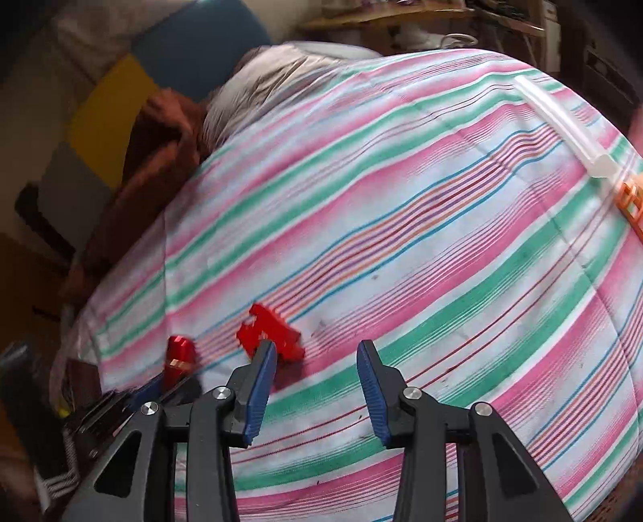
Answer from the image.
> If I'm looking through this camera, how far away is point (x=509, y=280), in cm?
11.7 cm
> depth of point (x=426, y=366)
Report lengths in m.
0.123 m
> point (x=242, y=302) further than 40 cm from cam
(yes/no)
no
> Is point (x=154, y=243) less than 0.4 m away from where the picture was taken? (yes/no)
yes
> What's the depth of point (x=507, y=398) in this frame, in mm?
94 mm
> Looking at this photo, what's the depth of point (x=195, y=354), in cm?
18.9 cm
